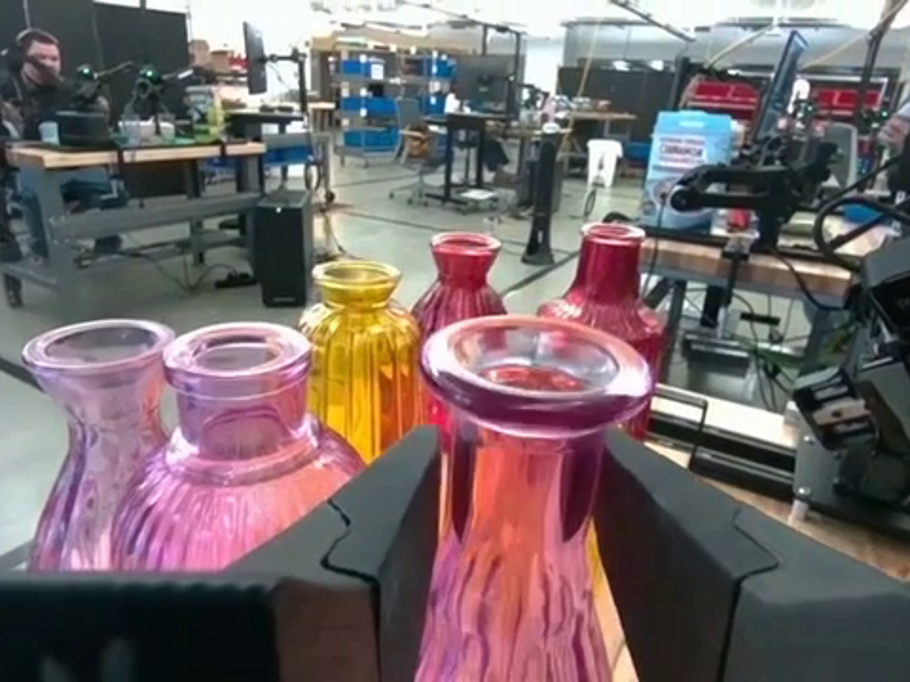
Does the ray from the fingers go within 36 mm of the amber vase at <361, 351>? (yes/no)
No.
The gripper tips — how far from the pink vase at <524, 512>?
Approximately 16 mm.
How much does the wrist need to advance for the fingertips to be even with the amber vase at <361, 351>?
Approximately 131 mm.
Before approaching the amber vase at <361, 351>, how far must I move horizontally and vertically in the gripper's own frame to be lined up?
Left: 52 mm and down: 30 mm.
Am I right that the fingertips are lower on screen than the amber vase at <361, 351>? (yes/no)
Yes.
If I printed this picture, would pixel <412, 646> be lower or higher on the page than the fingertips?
Lower.
